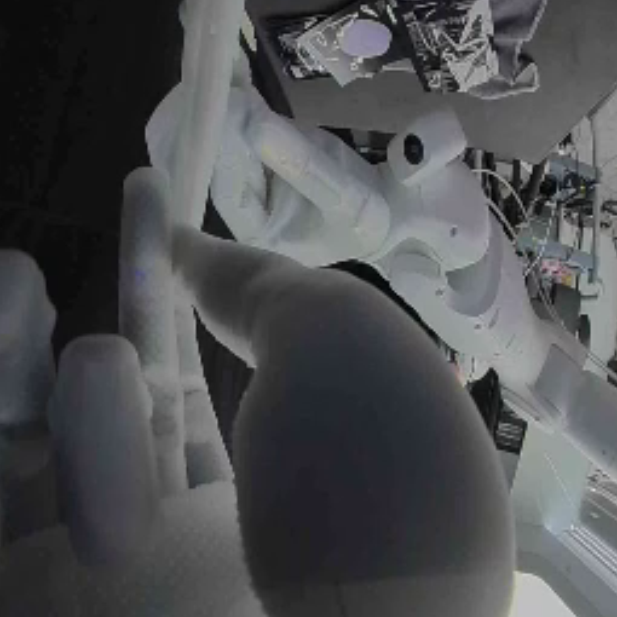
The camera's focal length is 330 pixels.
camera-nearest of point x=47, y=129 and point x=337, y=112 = point x=47, y=129
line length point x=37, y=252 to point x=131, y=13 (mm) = 457
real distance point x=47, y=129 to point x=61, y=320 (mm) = 283
